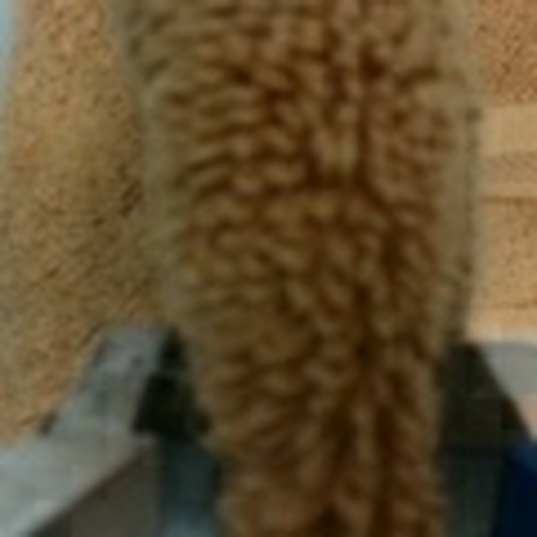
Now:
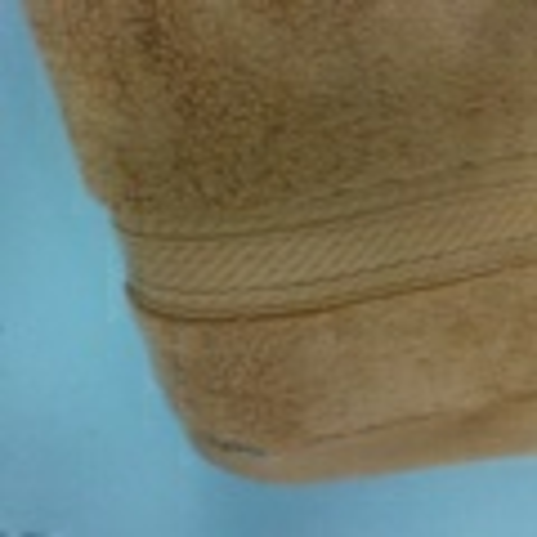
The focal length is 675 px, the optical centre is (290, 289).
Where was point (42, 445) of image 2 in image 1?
out of view
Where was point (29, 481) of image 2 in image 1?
out of view
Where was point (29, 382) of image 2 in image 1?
out of view
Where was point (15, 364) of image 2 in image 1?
out of view
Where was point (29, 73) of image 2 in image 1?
out of view
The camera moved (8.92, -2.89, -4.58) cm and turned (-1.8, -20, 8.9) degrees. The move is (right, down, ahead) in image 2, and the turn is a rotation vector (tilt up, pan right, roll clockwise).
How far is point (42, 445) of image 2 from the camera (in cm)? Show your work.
Same point in image 1: out of view, so can't triangulate
Depth ≈ 31.1 cm
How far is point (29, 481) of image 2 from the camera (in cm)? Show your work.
Same point in image 1: out of view, so can't triangulate
Depth ≈ 32.7 cm
